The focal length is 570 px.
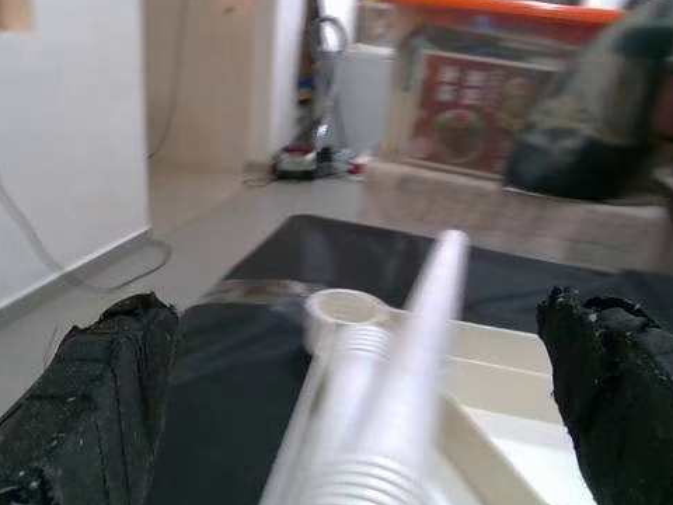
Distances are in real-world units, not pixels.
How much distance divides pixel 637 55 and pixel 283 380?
2.518 ft

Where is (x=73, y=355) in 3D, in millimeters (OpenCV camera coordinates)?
(-36, 14, 77)

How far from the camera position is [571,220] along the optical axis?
0.899m

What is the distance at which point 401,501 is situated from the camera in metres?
0.189

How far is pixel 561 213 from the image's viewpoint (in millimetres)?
900

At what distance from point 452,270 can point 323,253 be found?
0.592ft

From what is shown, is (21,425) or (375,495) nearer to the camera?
(21,425)

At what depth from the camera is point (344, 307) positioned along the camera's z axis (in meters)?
0.413

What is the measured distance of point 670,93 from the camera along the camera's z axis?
0.883 metres

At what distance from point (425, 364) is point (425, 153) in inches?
27.78

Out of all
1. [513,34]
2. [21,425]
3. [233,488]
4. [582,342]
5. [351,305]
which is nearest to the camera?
[21,425]

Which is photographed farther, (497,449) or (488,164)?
(488,164)

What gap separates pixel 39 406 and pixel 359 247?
537mm

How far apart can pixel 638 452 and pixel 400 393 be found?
188 millimetres

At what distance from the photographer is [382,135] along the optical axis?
1014 millimetres

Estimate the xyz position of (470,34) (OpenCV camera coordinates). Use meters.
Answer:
(0.204, -0.331, 0.884)

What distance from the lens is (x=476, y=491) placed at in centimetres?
28.4

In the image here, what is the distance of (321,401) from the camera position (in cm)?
30.4

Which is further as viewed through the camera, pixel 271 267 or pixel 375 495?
pixel 271 267

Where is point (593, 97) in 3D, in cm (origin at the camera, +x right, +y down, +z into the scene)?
(38.1, -22.9, 86.7)

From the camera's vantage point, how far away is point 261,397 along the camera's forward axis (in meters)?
0.354

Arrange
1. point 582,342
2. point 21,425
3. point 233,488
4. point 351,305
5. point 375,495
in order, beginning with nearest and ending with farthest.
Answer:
1. point 21,425
2. point 582,342
3. point 375,495
4. point 233,488
5. point 351,305

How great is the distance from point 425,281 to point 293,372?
0.112 m
